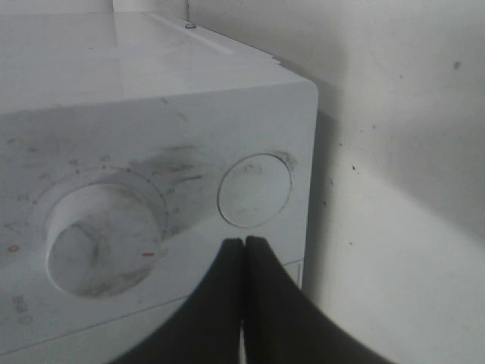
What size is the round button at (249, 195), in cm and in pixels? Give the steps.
Actual size ≈ 3.5 cm
Edges: (226, 219), (282, 162)
Size in pixels = √((282 - 226)² + (219 - 162)²) = 80 px
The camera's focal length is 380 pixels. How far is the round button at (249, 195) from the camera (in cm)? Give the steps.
Depth = focal length · actual size / size in pixels = 380 · 3.5 / 80 = 16.6 cm
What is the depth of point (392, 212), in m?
0.16
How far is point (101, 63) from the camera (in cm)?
17.2
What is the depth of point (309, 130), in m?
0.17
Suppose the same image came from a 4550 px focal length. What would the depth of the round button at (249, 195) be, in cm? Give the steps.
Depth = focal length · actual size / size in pixels = 4550 · 3.5 / 80 = 199.1 cm
